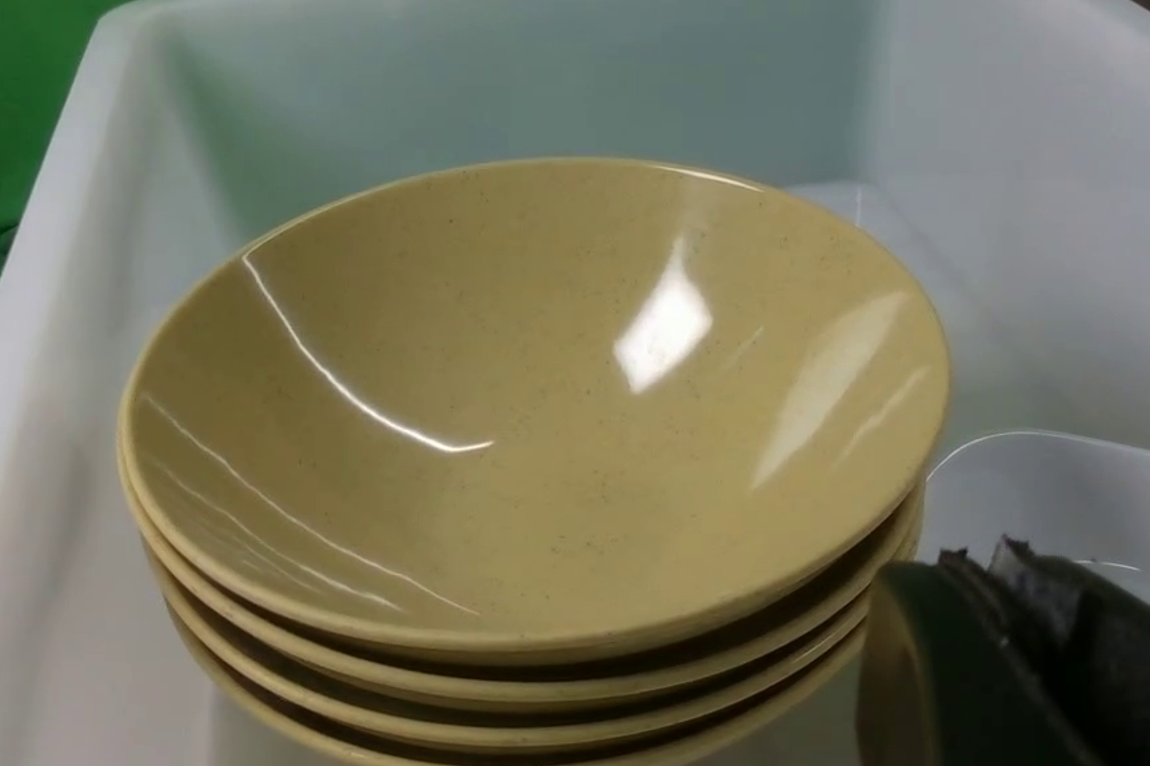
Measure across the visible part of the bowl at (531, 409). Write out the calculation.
Physical size ≈ 21.2 cm
Edges: (122, 411), (943, 411)
Size in pixels = 943 - 122 = 821 px
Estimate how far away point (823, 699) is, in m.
0.375
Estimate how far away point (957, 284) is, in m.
0.560
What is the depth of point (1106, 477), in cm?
37.1
